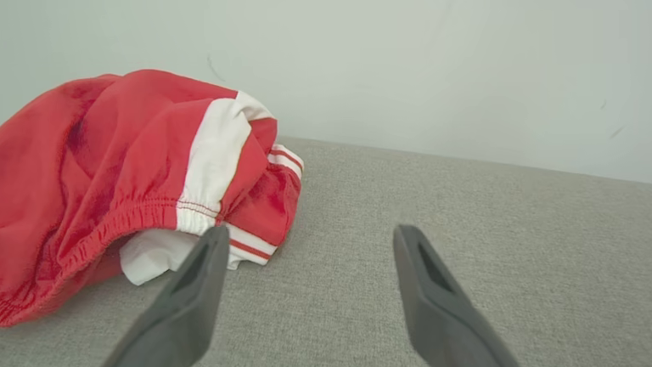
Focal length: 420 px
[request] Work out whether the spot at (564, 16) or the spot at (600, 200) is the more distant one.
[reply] The spot at (564, 16) is farther.
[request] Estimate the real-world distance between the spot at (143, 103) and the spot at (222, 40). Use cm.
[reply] It's about 34.4 cm.
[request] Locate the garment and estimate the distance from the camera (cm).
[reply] (95, 190), 20.2 cm
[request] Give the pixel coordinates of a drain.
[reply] I don't see any drain in this image.
